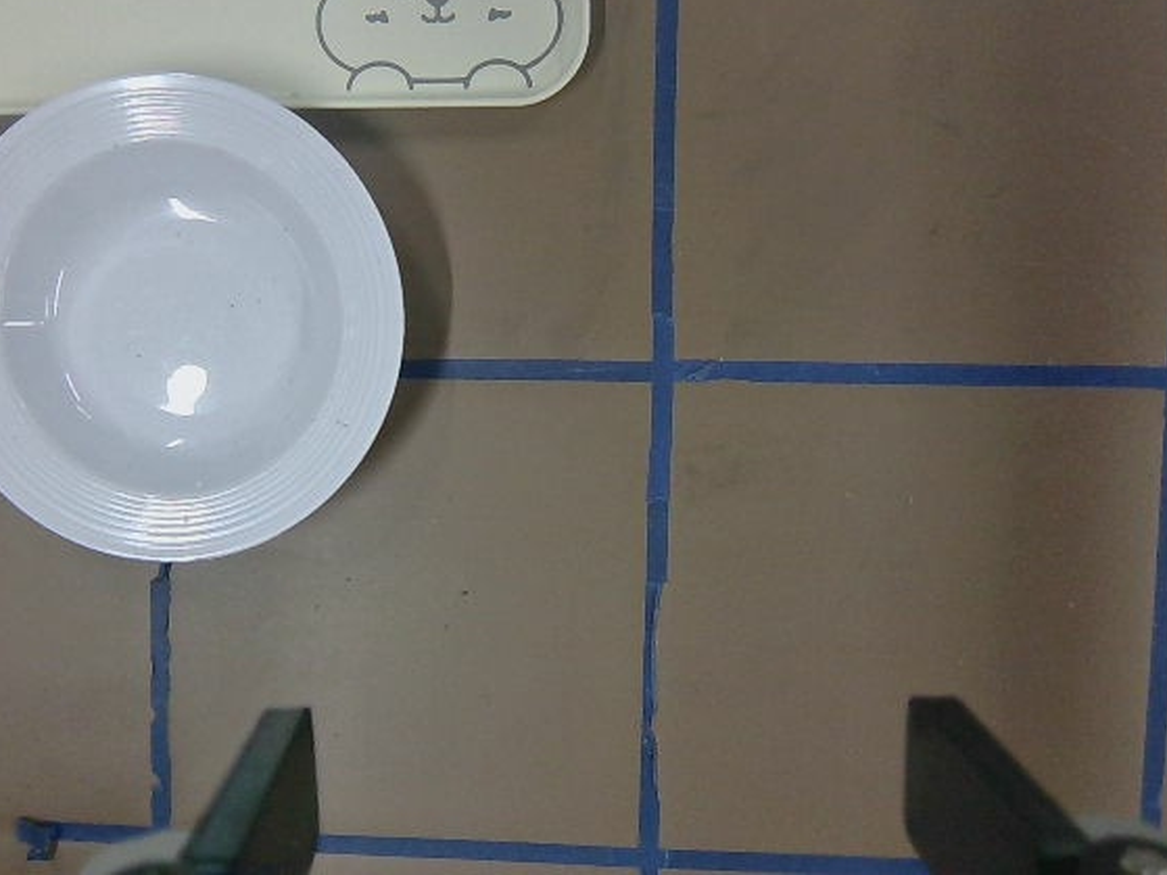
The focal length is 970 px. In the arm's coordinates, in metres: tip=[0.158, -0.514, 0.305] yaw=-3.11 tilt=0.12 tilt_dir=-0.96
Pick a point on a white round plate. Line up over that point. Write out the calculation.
White round plate: pixel (163, 305)
Spot straight below the gripper: (602, 498)
Error right in the picture: about -0.210 m
Error up in the picture: about 0.097 m
Picture right, in the arm's axes = (cos(yaw), sin(yaw)) = (cos(-3.11), sin(-3.11)) = (-1.000, -0.032)
Picture up, in the arm's axes = (-sin(yaw), cos(yaw)) = (0.032, -1.000)
Move = error right * picture right + error up * picture up = -0.210 * (-1.000, -0.032) + 0.097 * (0.032, -1.000) = (0.213, -0.090) m
Target = tip + move = (0.158, -0.514) + (0.213, -0.090) = (0.371, -0.604) m
Distance to move = sqrt(0.213^2 + (-0.090)^2) = 0.231 m
Lined up before the move (within 0.02 m)? 0.231 >= 0.02, so no
